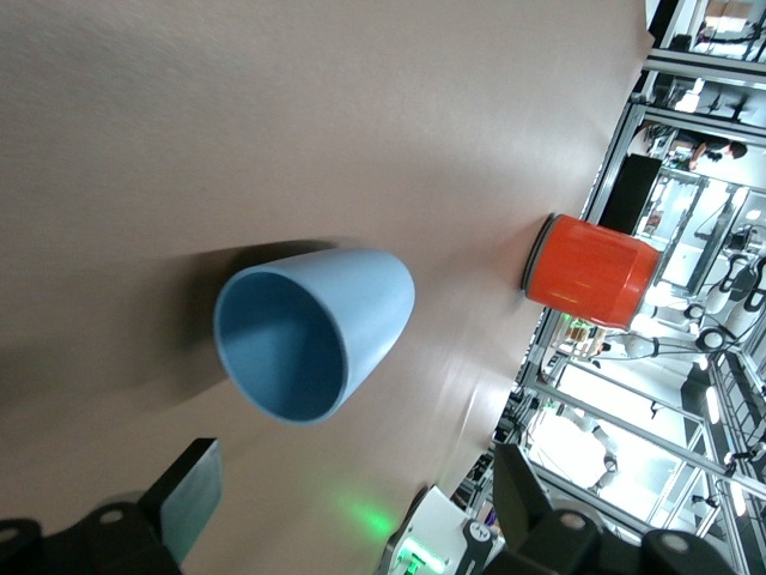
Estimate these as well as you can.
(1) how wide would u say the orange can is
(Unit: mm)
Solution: 194
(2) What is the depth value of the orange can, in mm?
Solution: 799
